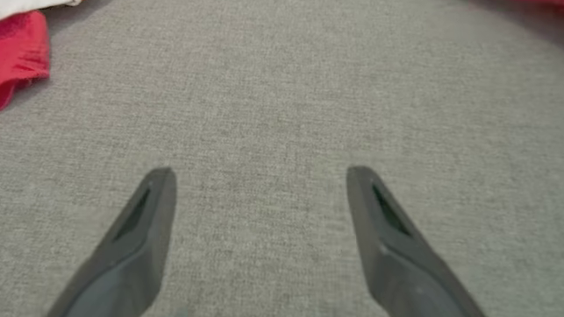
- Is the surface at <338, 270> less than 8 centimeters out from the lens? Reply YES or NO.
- NO
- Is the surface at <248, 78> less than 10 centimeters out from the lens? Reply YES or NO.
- NO
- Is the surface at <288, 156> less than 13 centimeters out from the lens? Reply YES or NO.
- NO
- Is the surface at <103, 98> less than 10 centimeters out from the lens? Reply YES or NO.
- NO
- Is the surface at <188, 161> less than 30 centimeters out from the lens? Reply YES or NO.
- YES
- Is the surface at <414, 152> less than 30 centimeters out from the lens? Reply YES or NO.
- YES
